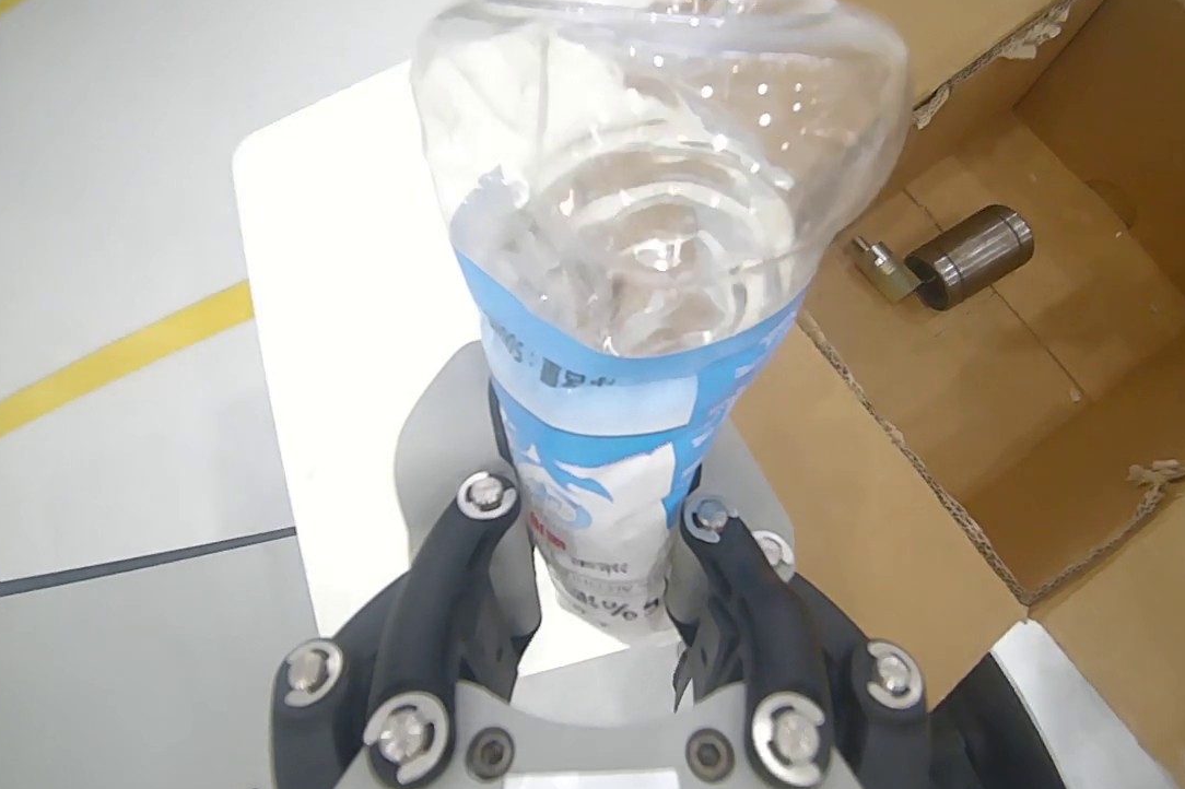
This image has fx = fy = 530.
Next: the bottle or the metal cylinder, which is closer to the camera?
bottle
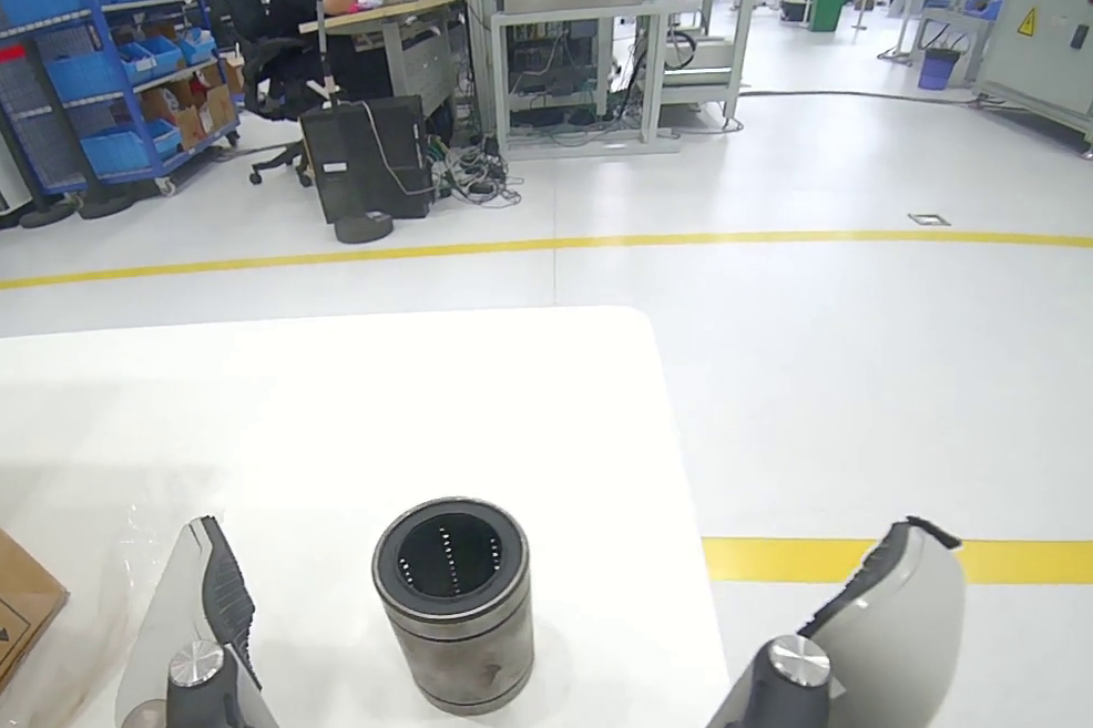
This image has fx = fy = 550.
Next: the dark metal sleeve or the table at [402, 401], which is closer to the camera?
dark metal sleeve
